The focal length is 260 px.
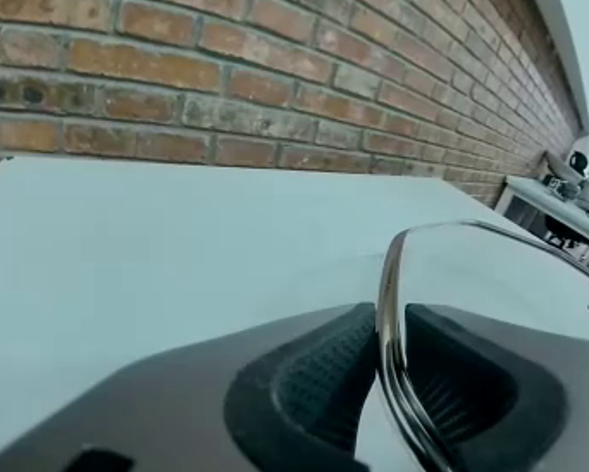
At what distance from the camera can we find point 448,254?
277 millimetres

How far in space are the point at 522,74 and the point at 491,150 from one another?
1.177 ft

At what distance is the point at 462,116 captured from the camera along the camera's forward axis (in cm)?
63.3

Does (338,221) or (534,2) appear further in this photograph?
(534,2)

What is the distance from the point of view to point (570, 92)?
0.860m

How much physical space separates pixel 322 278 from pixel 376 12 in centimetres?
49.0

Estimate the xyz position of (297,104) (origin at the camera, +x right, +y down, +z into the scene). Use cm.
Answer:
(-0.6, -23.7, 44.6)

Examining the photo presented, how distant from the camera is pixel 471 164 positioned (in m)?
0.817

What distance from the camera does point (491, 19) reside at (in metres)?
0.428

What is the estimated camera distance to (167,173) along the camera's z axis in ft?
1.032

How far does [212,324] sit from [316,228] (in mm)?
154

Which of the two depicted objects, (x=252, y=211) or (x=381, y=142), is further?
(x=381, y=142)

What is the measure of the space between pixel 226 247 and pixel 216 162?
0.901ft

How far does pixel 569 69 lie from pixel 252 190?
1.594 metres

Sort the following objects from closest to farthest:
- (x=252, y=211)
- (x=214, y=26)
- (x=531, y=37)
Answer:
(x=252, y=211)
(x=214, y=26)
(x=531, y=37)

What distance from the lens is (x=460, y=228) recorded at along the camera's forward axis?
0.345 metres

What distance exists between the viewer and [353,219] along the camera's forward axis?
325 mm

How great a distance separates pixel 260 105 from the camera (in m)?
0.426

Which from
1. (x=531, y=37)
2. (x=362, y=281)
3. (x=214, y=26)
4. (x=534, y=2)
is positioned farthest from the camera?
(x=531, y=37)

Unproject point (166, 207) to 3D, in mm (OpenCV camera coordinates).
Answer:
(-127, -24, 264)

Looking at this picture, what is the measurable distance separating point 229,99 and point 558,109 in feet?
6.344

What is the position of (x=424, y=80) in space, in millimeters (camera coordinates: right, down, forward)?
(299, -381, 501)

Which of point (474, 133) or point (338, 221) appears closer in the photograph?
point (338, 221)
